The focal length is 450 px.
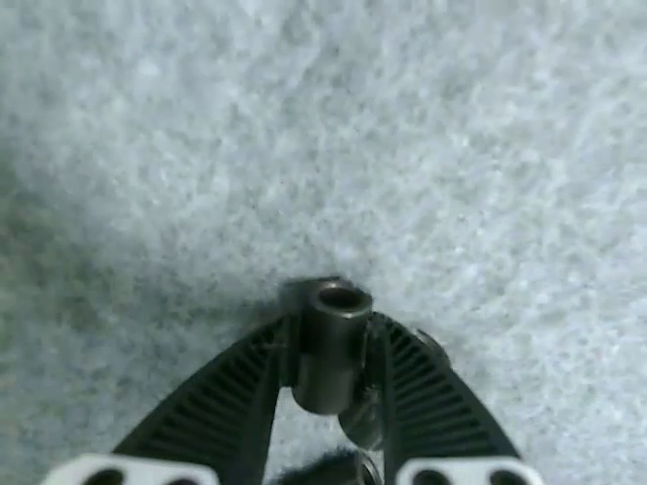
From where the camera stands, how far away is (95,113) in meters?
0.104

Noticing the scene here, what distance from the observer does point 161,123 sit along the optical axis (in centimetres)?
10.5

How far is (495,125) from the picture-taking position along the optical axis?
0.106 metres

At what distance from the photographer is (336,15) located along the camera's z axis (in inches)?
3.78

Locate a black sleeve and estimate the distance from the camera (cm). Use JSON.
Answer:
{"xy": [330, 354], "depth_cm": 11.0}

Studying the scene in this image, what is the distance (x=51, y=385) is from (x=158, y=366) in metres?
0.034

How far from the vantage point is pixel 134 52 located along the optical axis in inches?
3.89

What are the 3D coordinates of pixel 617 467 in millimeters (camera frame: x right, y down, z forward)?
(98, 78, 158)

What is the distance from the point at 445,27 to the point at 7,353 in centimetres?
14.7

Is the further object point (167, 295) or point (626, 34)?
point (167, 295)

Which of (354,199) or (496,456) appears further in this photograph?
(354,199)

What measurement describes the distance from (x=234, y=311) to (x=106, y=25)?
2.95 inches

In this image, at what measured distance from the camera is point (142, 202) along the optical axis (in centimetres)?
11.3

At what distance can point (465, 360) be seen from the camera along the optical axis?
0.447 feet

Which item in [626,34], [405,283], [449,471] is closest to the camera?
[449,471]

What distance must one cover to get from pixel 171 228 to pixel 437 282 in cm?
7.2

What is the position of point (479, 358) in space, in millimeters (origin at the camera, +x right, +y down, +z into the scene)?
(43, 34, 136)

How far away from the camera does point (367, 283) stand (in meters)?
0.124
